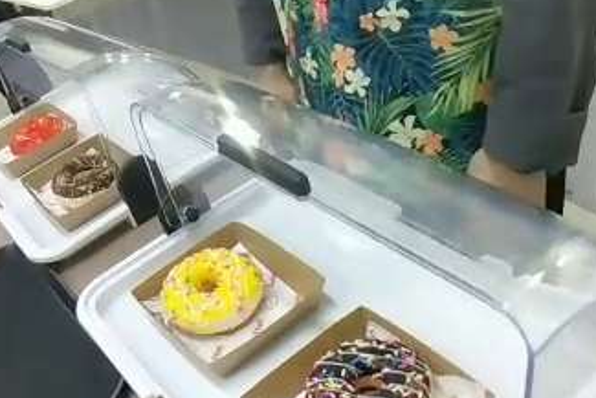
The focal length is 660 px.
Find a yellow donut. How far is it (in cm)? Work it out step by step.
Pixel: (211, 292)
Edge pixels: (167, 315), (257, 270)
Size in the image = √((257 − 167)² + (315 − 270)²) = 101 px
Physical size ≈ 9.2 cm
Distance from the camera = focal length × physical size / size in the image = 660 × 9.2 / 101 = 60.1 cm
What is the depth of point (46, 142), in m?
0.924
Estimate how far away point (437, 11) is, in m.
0.579
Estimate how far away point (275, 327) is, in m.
0.565
